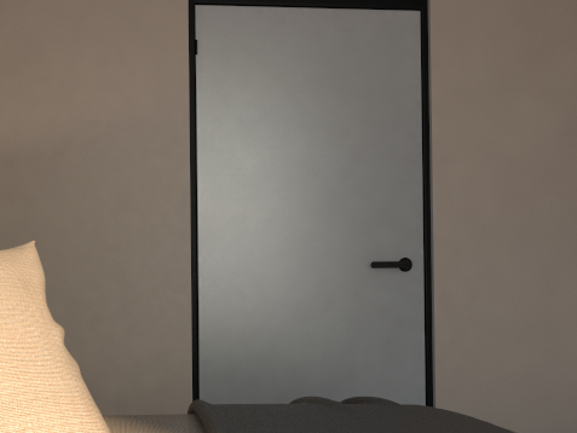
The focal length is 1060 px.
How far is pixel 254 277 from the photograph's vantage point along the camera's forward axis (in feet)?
14.3

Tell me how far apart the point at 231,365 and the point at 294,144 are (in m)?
0.94

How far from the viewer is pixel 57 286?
4.20 meters

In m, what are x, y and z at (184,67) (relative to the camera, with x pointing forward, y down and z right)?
(4.31, -0.60, -0.41)

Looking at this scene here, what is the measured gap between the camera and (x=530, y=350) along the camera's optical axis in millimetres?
4420

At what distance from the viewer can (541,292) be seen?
4.44 m

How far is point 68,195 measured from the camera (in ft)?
13.9

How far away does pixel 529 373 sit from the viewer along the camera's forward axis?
4412mm

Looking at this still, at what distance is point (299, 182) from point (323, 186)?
103 mm

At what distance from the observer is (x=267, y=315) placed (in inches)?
171

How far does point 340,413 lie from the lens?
2.27 m

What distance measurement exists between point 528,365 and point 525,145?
925 mm

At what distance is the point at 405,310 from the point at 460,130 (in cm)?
79

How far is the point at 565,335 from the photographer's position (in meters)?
4.44

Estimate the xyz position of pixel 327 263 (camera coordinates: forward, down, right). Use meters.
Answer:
(4.39, 0.19, 0.16)

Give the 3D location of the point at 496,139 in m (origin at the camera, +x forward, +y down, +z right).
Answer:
(4.45, -0.32, 0.87)

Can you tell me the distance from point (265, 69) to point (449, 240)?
3.39 ft

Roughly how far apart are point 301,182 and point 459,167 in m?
0.66
